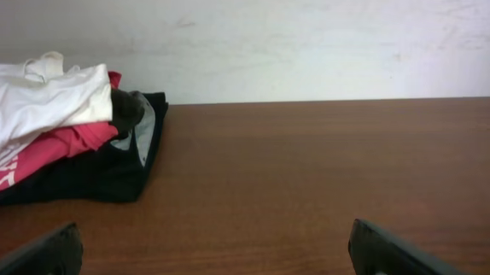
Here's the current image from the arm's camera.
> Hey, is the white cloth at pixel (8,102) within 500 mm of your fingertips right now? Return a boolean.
true
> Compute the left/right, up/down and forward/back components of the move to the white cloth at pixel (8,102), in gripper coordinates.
228 mm left; 25 mm down; 215 mm forward
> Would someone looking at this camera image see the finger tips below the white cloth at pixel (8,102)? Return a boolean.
true
